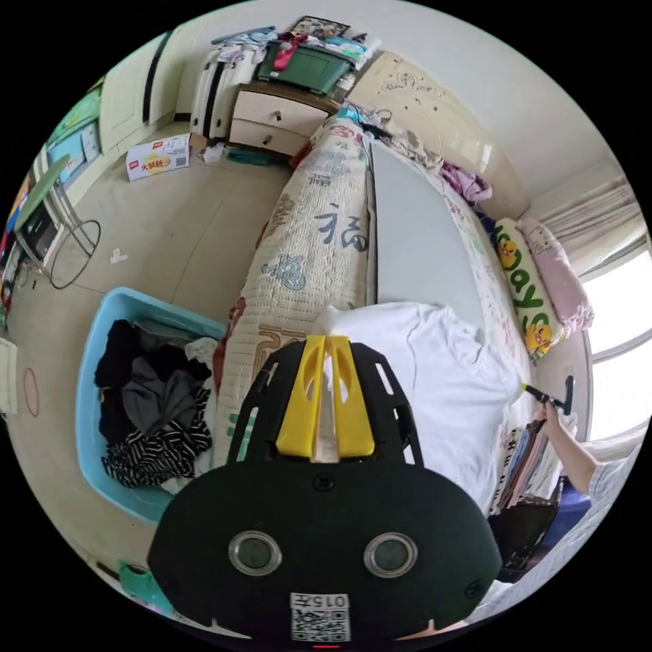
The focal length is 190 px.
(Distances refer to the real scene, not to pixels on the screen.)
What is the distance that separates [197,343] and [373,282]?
0.425 metres

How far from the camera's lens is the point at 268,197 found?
0.787 meters

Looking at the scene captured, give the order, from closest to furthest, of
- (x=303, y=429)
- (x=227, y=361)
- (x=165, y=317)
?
(x=303, y=429), (x=227, y=361), (x=165, y=317)

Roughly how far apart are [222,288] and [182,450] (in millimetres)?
522

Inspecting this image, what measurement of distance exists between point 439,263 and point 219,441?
56.2 cm

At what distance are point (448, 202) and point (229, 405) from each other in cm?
118.3

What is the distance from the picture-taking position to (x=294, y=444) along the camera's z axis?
6.1 centimetres

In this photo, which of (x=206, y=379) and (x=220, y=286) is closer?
(x=206, y=379)

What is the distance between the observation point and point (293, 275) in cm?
26.3

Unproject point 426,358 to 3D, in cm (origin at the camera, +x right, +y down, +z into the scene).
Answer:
(16.7, 4.4, 29.4)

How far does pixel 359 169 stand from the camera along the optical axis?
41.0 cm

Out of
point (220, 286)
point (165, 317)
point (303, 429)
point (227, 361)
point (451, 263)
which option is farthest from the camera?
point (220, 286)

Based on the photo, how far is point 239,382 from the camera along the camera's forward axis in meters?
0.207

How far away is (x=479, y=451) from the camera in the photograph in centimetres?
30.9

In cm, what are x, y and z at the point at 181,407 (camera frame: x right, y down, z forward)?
(-34.4, 17.7, 35.0)

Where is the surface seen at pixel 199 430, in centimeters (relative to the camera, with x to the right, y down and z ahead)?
(-29.3, 22.3, 34.1)

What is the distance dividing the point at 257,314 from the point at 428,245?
43.5 cm

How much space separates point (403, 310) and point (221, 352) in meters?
0.330

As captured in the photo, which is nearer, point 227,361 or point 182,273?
point 227,361

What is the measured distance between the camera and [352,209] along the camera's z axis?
350mm

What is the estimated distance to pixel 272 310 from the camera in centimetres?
23.9

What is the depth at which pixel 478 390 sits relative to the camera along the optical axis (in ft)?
1.134

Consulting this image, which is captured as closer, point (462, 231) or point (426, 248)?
point (426, 248)
